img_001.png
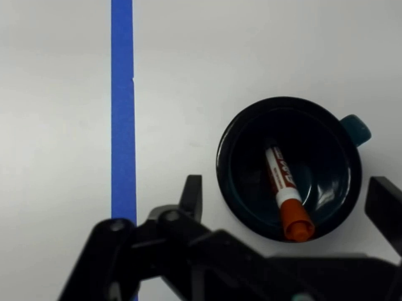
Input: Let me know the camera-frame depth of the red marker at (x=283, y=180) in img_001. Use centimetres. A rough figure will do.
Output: 23 centimeters
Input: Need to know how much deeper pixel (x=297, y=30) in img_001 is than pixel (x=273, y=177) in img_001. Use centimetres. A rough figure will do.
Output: 10 centimeters
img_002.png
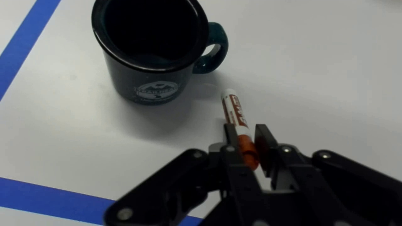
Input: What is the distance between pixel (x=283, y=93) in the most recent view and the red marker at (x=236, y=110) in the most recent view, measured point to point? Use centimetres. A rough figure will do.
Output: 16 centimeters
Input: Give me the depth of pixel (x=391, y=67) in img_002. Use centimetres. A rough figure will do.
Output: 40 centimeters
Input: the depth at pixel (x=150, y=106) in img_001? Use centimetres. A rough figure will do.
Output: 32 centimeters
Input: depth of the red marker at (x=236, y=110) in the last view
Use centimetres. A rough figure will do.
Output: 20 centimeters
